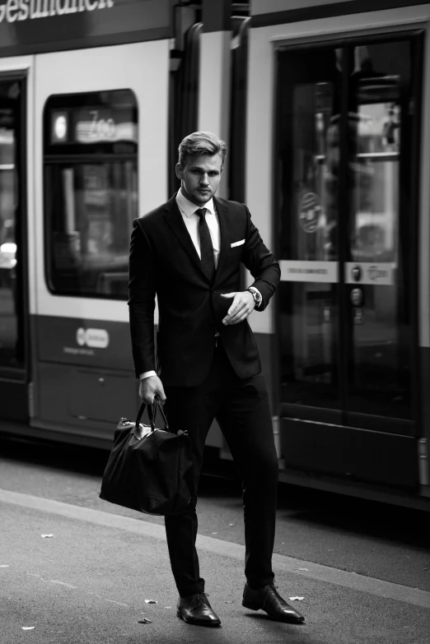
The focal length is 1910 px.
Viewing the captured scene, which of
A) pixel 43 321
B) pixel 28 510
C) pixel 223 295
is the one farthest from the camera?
pixel 43 321

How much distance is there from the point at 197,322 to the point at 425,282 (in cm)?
224

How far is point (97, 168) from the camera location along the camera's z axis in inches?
479

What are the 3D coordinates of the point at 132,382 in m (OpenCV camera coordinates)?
(-0.51, 0.37, 11.76)

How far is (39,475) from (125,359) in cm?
131

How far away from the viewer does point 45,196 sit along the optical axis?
1262cm

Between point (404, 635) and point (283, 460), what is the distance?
3258 mm

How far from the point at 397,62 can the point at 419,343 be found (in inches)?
55.1

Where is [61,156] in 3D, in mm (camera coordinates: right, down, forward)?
(-1003, -1081, 12467)

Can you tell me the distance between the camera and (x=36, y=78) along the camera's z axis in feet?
41.4

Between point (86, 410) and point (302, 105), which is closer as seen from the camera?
point (302, 105)

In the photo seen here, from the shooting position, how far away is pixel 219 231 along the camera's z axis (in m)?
7.51

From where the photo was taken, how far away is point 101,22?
39.1ft

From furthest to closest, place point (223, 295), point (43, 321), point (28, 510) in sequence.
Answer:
point (43, 321)
point (28, 510)
point (223, 295)

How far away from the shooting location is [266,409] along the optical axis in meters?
7.61

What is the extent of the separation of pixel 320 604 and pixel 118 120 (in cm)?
468

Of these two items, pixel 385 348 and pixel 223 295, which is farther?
pixel 385 348

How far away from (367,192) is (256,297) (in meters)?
2.55

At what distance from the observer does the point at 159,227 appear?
24.3ft

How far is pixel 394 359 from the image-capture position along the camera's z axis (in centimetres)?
966

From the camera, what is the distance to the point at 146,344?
7461mm

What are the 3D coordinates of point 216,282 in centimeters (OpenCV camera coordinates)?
(0, -15, 742)

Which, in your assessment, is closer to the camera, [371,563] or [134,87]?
[371,563]
